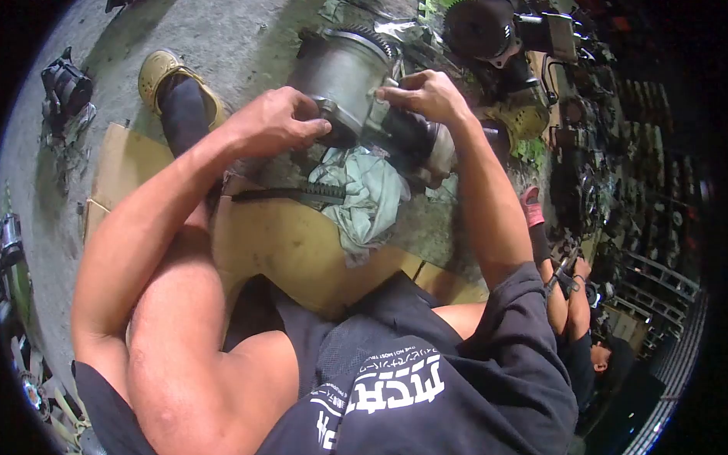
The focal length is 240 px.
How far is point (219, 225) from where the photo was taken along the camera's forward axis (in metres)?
0.402

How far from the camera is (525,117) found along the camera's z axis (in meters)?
0.414

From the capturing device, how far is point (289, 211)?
17.79 inches

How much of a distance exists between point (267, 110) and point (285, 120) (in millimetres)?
21

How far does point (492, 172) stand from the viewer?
27.2 cm

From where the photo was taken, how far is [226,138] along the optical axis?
0.586 feet

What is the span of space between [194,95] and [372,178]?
1.204ft

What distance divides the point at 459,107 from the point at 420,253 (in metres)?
0.372

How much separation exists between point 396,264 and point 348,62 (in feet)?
1.431

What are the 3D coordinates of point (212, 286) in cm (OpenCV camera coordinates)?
(-15.2, 5.9, 19.9)

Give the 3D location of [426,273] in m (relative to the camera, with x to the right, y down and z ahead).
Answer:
(0.157, 0.113, 0.574)

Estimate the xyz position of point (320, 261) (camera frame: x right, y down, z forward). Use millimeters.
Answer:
(-90, 70, 487)

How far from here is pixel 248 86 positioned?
38.2cm

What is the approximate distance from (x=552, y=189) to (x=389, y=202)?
79.3 centimetres

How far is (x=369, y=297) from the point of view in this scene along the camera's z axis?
0.526 meters

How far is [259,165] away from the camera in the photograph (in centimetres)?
42.0

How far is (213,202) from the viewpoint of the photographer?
394 mm
